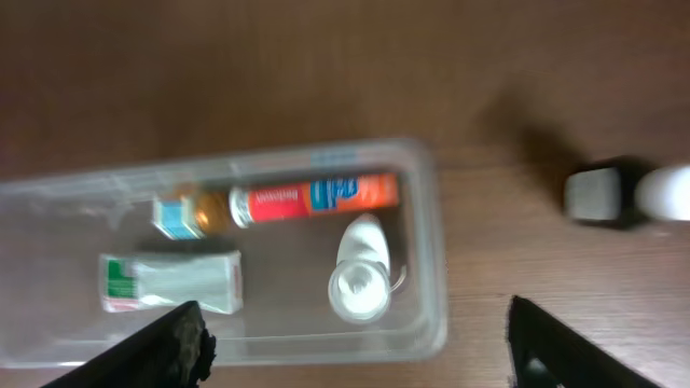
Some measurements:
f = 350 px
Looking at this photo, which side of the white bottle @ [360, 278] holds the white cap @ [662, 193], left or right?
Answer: Right
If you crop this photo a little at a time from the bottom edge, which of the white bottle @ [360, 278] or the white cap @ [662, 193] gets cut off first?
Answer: The white bottle
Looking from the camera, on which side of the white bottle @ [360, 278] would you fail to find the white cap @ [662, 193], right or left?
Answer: Left
